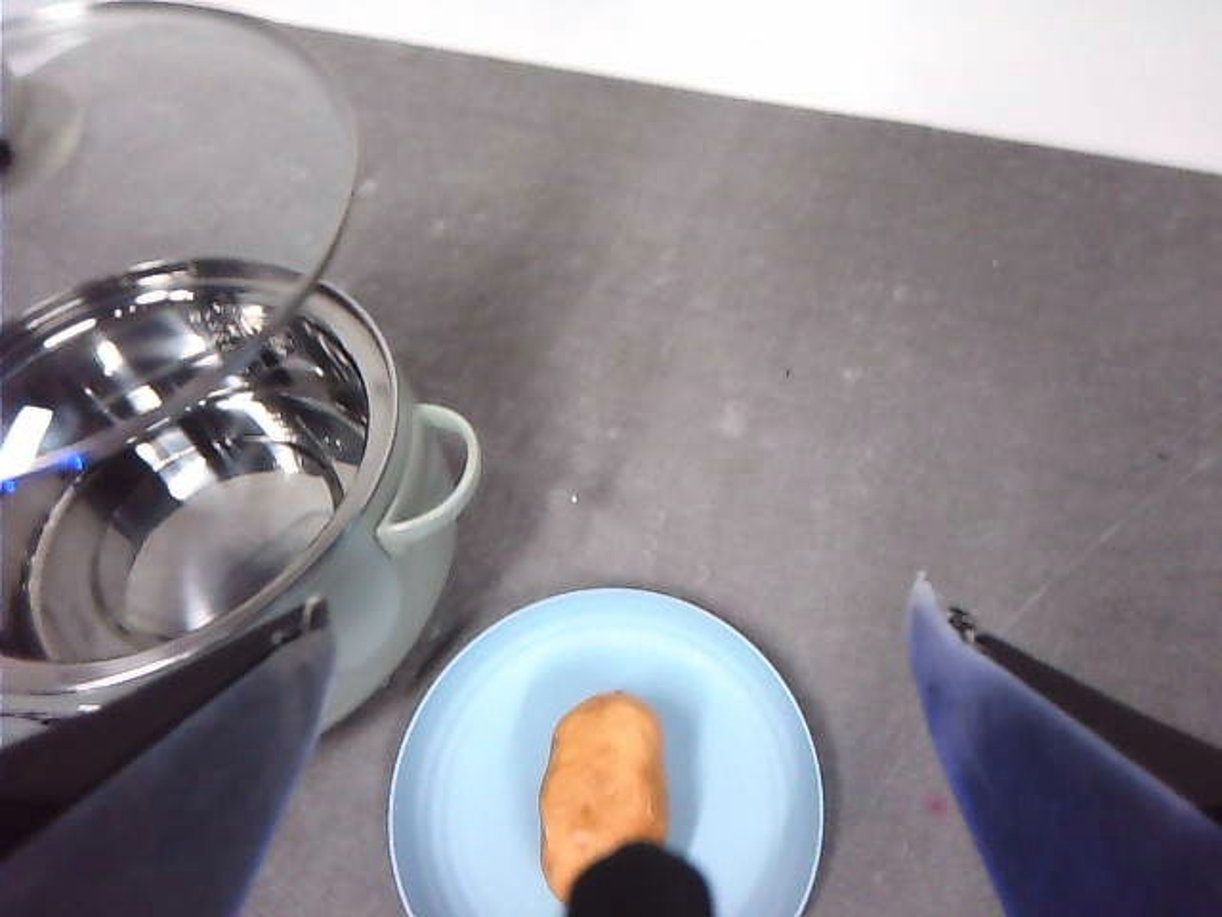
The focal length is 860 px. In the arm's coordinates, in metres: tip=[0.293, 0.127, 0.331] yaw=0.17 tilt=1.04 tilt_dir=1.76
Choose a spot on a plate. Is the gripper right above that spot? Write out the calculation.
Plate: pixel (745, 782)
Spot straight below the gripper: below the picture
Gap right in the picture ≈ 0.054 m
Gap up in the picture ≈ 0.075 m
Picture right, in the arm's axes = (cos(yaw), sin(yaw)) = (cos(0.17), sin(0.17)) = (0.986, 0.169)
Picture up, in the arm's axes = (-sin(yaw), cos(yaw)) = (-0.169, 0.986)
Move = gap right · picture right + gap up · picture up = 0.054 · (0.986, 0.169) + 0.075 · (-0.169, 0.986) = (0.041, 0.083) m
Target = tip + move = (0.293, 0.127) + (0.041, 0.083) = (0.334, 0.210) m
Distance to move = √(0.041² + 0.083²) = 0.093 m
Lined up (within 0.02 m)? 0.093 ≥ 0.02, so no
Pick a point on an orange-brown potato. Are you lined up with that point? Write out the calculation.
Orange-brown potato: pixel (604, 782)
Spot straight below the gripper: below the picture
Gap right in the picture ≈ -0.012 m
Gap up in the picture ≈ 0.058 m
Picture right, in the arm's axes = (cos(yaw), sin(yaw)) = (cos(0.17), sin(0.17)) = (0.986, 0.169)
Picture up, in the arm's axes = (-sin(yaw), cos(yaw)) = (-0.169, 0.986)
Move = gap right · picture right + gap up · picture up = -0.012 · (0.986, 0.169) + 0.058 · (-0.169, 0.986) = (-0.022, 0.055) m
Target = tip + move = (0.293, 0.127) + (-0.022, 0.055) = (0.271, 0.182) m
Distance to move = √((-0.022)² + 0.055²) = 0.059 m
Lined up (within 0.02 m)? 0.059 ≥ 0.02, so no
